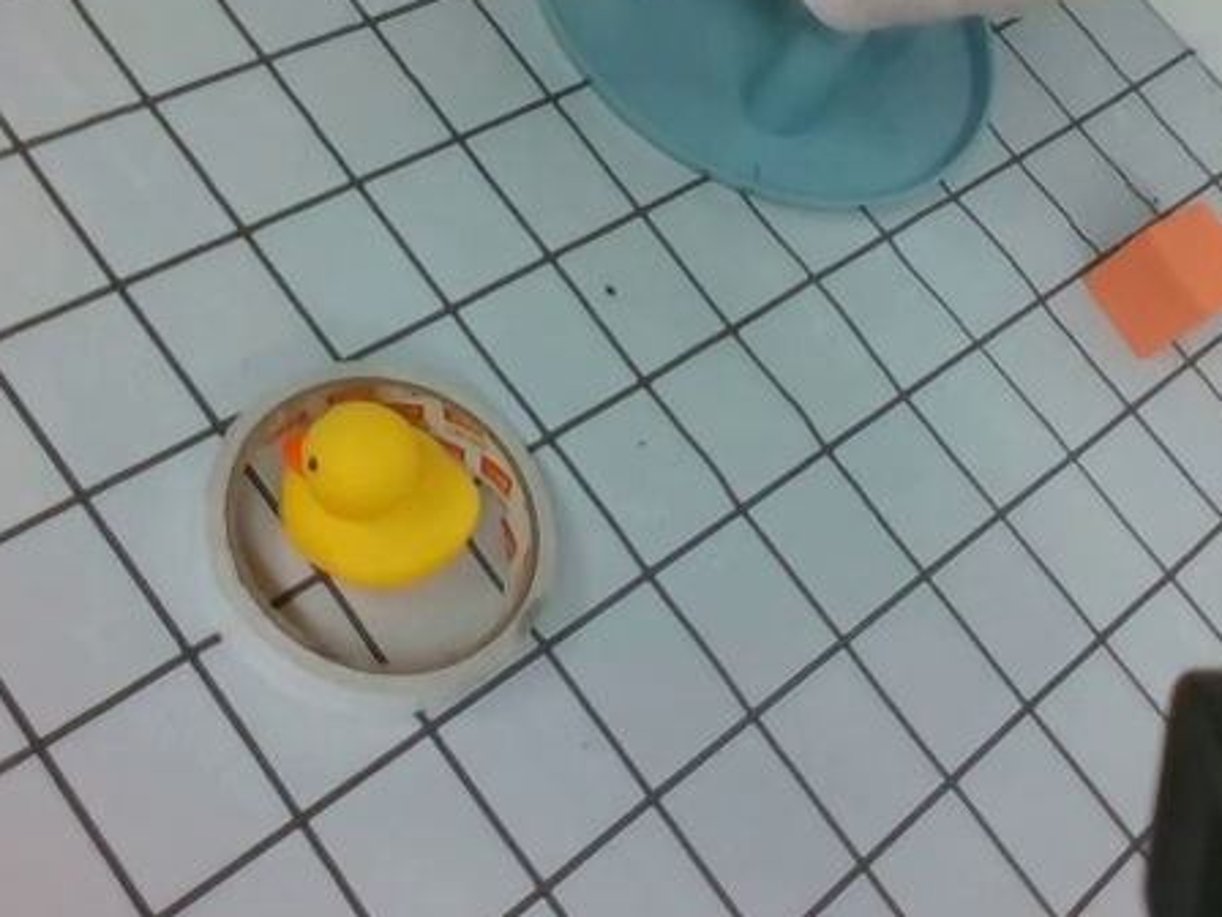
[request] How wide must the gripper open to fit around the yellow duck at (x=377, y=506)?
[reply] 2.0 in
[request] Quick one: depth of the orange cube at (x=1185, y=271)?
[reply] 22.7 in
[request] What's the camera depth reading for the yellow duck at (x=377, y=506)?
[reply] 16.2 in
